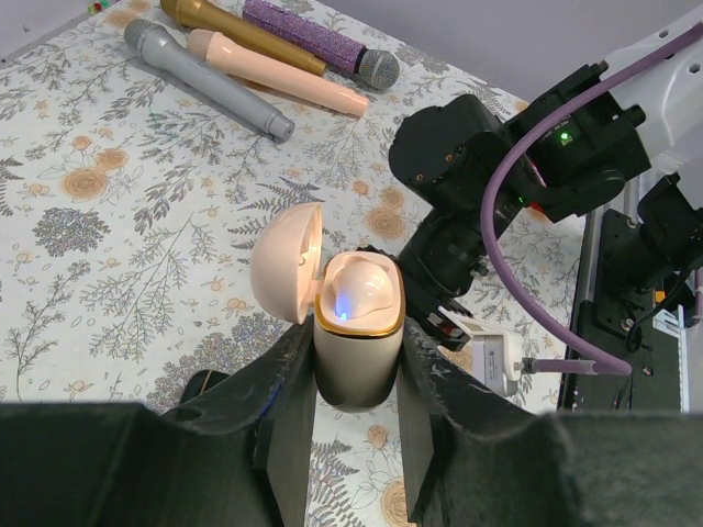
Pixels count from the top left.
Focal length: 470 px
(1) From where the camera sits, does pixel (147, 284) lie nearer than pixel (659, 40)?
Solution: No
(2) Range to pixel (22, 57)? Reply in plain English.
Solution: Pixel (22, 57) appears at a camera distance of 55.4 cm.
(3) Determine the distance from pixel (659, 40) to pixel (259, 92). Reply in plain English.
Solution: The actual distance between pixel (659, 40) and pixel (259, 92) is close to 45.9 cm.
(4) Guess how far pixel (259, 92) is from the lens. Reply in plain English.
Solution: Pixel (259, 92) appears at a camera distance of 61.4 cm.
